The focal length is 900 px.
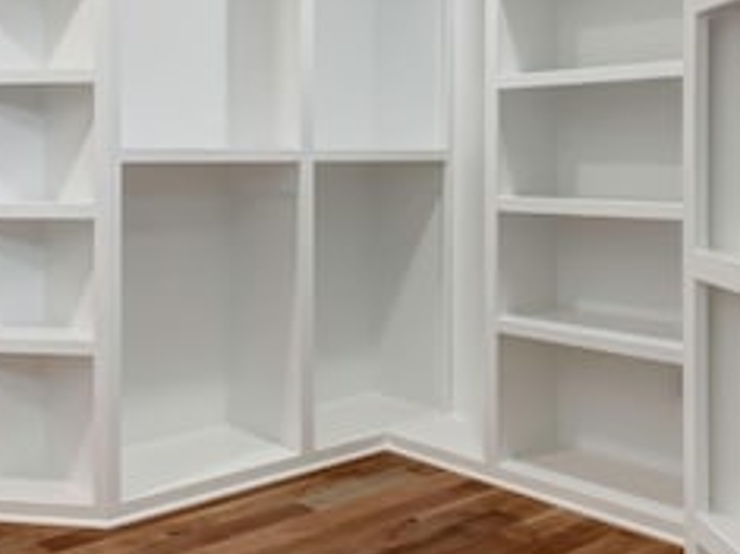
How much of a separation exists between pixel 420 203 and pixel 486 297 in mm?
605

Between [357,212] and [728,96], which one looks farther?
[357,212]

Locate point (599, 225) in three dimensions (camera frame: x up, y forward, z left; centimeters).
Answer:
(19, 329, -73)

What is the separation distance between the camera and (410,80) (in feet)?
11.9

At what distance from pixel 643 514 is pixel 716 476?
147 centimetres

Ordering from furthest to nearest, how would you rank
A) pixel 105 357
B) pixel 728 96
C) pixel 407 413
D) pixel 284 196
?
1. pixel 407 413
2. pixel 284 196
3. pixel 105 357
4. pixel 728 96

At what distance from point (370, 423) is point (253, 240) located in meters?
0.83

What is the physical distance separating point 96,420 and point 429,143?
1695 mm

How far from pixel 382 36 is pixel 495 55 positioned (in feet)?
2.43

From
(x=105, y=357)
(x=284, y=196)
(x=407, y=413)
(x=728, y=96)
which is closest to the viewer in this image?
(x=728, y=96)

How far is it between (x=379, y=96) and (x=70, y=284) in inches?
63.2

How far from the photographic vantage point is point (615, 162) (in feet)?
10.5

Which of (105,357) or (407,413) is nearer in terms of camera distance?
(105,357)

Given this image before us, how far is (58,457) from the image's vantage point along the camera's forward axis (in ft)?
9.01

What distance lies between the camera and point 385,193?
3772 mm

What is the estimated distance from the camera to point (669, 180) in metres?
3.08

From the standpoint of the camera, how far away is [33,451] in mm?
2735

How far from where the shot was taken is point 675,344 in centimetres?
280

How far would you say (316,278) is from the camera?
3.56 meters

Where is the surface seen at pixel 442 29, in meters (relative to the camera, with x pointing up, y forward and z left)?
(0.94, 3.49, -0.26)

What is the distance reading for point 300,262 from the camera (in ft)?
10.1

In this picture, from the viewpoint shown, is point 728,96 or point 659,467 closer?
point 728,96

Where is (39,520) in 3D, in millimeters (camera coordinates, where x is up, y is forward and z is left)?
(-705, 2569, 958)
